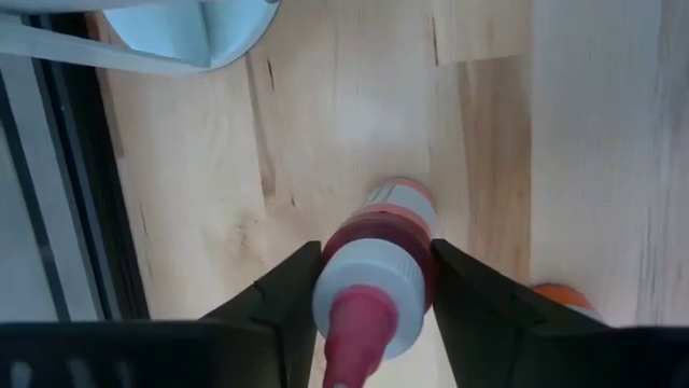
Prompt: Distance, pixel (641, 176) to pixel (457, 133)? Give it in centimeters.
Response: 7.6

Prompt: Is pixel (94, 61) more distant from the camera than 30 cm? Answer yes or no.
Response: no

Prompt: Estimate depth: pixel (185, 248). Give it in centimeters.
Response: 20.7

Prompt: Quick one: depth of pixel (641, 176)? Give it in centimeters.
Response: 14.3

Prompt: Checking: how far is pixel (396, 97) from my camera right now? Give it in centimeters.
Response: 16.0

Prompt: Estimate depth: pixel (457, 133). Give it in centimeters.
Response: 15.7

